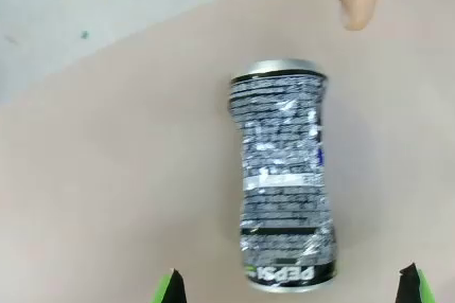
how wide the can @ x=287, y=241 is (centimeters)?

I'd estimate 3.8 cm.

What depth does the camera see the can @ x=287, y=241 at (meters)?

It's roughly 0.183 m from the lens.

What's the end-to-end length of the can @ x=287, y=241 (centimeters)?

close to 11.1 cm

